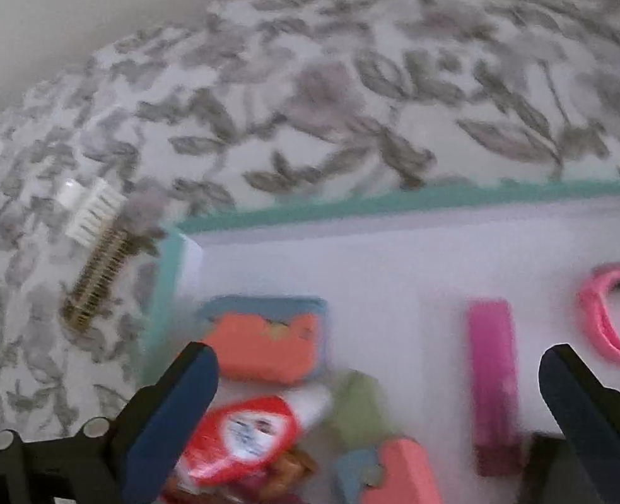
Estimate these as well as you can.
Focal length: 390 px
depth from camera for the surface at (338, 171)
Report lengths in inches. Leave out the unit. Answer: 9.0
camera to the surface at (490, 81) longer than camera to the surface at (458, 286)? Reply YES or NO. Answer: YES
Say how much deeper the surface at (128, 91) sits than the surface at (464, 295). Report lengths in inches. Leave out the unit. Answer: 7.1
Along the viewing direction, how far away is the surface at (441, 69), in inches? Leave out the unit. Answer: 9.2
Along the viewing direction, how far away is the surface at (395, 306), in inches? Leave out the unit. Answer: 7.2
